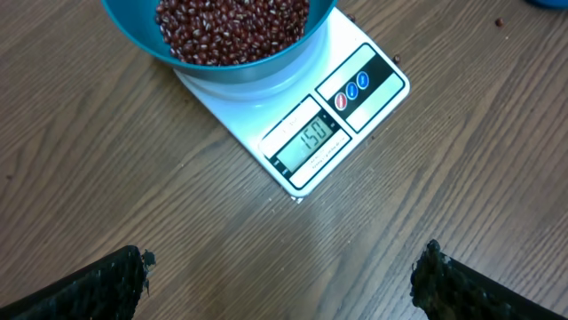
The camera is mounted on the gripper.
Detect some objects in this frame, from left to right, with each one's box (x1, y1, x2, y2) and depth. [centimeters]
- blue bowl: [102, 0, 337, 83], 20.5 cm
- white digital kitchen scale: [176, 8, 410, 198], 25.5 cm

